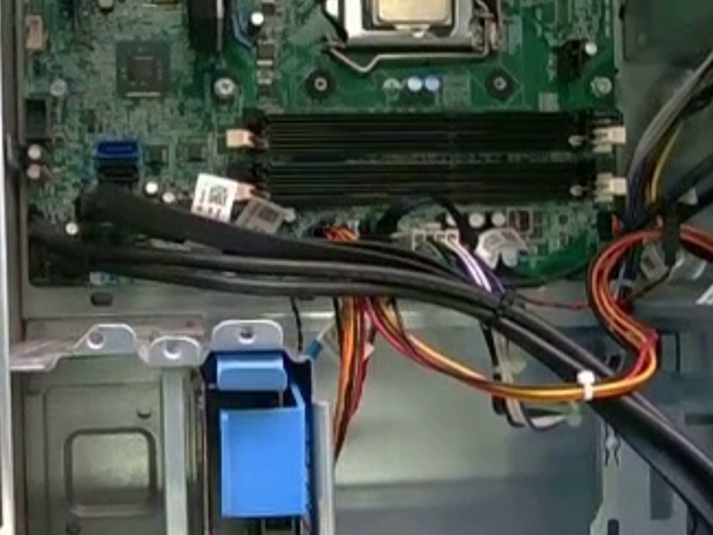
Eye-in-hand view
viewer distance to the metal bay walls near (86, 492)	13.5 inches
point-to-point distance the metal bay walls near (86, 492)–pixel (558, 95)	10.1 inches
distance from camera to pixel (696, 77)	14.8 inches
